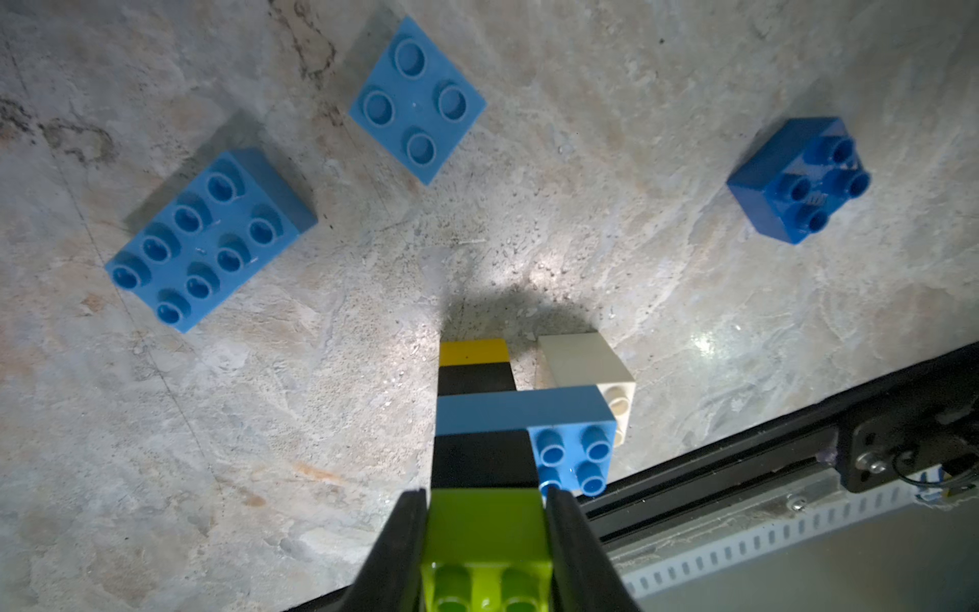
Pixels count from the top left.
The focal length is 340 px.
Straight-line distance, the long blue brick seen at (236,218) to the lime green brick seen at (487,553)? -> 0.122 m
